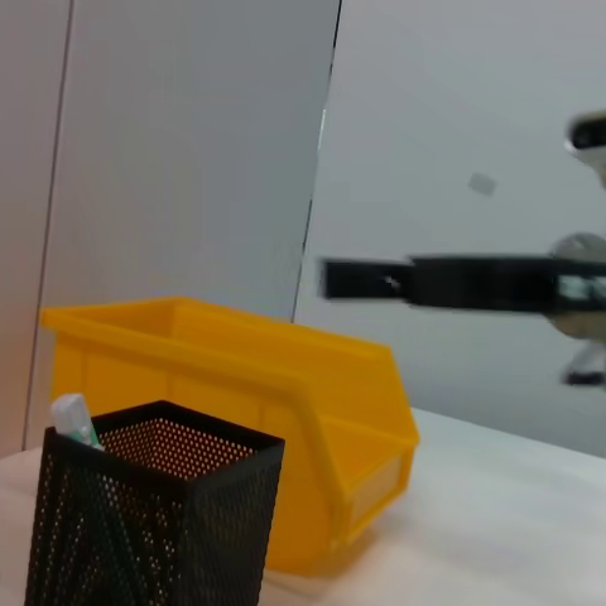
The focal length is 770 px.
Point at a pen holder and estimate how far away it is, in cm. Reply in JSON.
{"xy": [149, 519], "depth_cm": 29.0}
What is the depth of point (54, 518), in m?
0.306
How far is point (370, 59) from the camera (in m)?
0.914
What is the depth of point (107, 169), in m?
0.596
